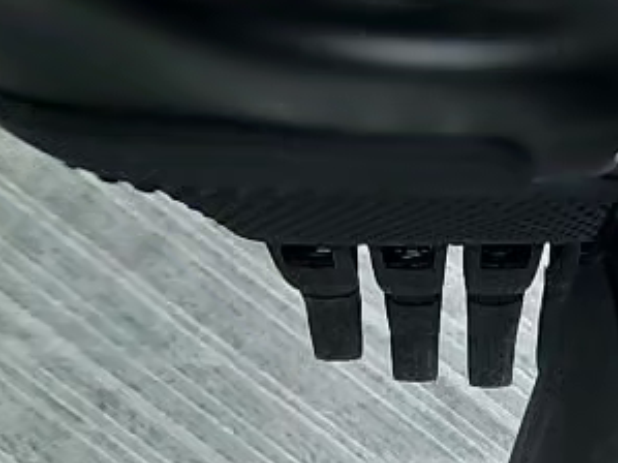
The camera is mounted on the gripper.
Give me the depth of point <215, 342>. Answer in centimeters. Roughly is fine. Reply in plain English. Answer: The depth of point <215, 342> is 61 centimeters.
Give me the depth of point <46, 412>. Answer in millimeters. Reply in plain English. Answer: Looking through the camera, point <46, 412> is about 615 millimeters away.
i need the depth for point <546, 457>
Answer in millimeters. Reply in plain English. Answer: The camera is separated from point <546, 457> by 65 millimeters.
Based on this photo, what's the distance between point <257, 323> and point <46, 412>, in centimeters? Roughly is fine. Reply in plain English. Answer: A straight line from point <257, 323> to point <46, 412> would be 20 centimeters long.
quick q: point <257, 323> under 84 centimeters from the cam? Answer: yes
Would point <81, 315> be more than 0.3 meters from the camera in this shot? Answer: yes
